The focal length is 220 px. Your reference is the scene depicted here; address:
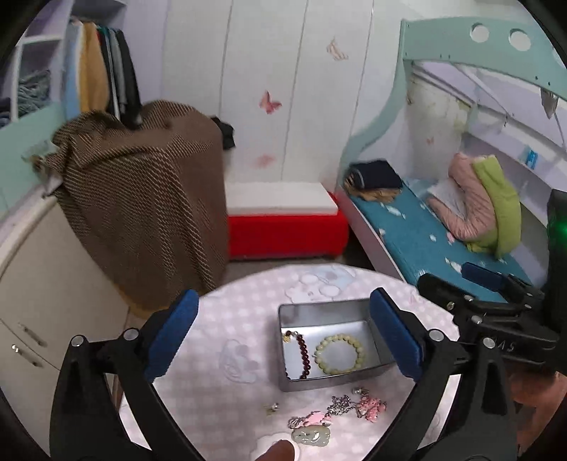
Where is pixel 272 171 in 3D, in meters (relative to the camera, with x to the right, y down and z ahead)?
(-0.071, -0.353, 1.315)

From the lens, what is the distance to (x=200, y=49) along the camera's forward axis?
0.788m

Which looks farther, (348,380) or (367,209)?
(367,209)

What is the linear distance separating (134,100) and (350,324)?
1.213 m

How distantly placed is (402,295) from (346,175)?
42.95 inches

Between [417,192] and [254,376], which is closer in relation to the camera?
[254,376]

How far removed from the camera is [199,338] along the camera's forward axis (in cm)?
25.2

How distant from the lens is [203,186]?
69.9 centimetres

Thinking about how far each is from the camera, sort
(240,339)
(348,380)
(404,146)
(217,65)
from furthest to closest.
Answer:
(404,146)
(217,65)
(240,339)
(348,380)

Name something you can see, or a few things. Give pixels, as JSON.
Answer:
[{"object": "pale green pendant", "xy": [312, 435]}, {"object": "silver chain", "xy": [342, 408]}]

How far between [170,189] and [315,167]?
1029 millimetres

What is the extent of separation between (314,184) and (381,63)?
936 mm

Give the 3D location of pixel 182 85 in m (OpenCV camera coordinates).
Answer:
(-0.545, -0.764, 0.892)

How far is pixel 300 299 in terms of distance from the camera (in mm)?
325

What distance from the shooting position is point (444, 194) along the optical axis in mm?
1102

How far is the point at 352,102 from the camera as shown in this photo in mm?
1103

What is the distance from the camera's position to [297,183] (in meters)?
1.357

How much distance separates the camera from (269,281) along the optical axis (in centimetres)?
34.7
